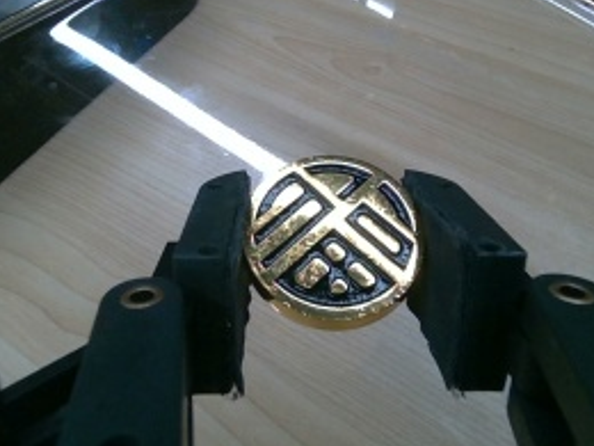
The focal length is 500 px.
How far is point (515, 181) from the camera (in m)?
0.224
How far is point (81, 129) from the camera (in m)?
0.261
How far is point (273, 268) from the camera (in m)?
0.087
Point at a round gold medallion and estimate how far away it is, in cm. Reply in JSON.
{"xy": [332, 236], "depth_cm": 8.9}
